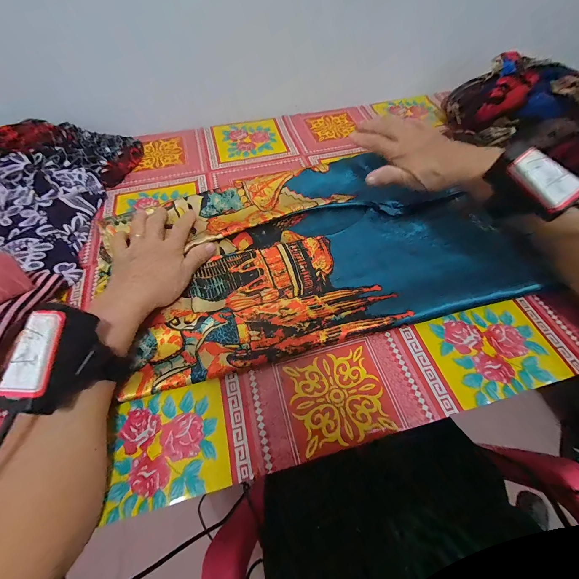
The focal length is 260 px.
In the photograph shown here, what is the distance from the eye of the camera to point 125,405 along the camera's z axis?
0.791 ft

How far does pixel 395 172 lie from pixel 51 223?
428 millimetres

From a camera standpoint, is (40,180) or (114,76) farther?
(114,76)

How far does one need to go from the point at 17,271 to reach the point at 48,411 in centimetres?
17.2

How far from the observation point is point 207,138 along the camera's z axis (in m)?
0.462

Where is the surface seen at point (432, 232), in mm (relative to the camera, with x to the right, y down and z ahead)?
(187, -75, 338)

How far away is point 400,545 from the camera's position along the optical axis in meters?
0.394

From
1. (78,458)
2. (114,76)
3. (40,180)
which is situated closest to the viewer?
(78,458)

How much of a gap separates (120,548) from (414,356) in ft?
1.884

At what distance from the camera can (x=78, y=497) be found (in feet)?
0.608

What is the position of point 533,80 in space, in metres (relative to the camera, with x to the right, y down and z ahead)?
(0.356, -0.305, 0.377)

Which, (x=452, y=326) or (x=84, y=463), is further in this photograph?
(x=452, y=326)

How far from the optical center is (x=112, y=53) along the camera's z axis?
600 millimetres

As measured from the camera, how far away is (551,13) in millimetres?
677

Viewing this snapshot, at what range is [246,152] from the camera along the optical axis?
44.5cm

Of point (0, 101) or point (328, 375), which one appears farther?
point (0, 101)

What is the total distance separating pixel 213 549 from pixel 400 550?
278 mm

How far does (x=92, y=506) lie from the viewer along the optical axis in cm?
19.4

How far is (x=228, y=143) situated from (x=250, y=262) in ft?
0.899

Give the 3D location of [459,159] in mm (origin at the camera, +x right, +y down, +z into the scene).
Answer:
(187, -143, 285)

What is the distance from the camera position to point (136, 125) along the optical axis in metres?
0.677

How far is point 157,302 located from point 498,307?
363 mm

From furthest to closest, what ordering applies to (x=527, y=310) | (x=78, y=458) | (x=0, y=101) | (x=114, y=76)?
1. (x=114, y=76)
2. (x=0, y=101)
3. (x=527, y=310)
4. (x=78, y=458)
